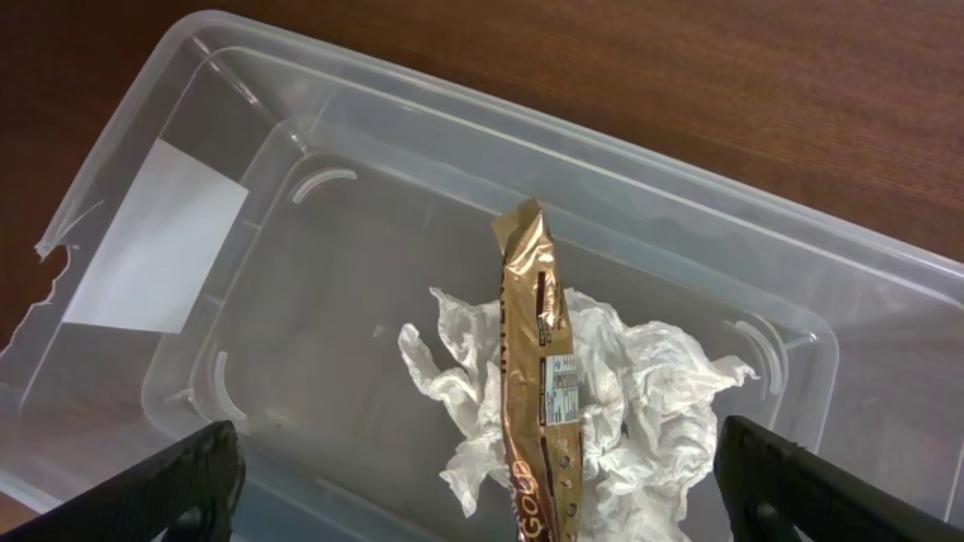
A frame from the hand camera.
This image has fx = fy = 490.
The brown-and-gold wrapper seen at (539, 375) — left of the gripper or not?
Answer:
No
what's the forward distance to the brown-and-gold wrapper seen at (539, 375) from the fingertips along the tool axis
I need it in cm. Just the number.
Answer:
9.9
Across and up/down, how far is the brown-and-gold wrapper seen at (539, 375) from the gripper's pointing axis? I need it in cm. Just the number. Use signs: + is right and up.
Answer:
2.5, -6.0
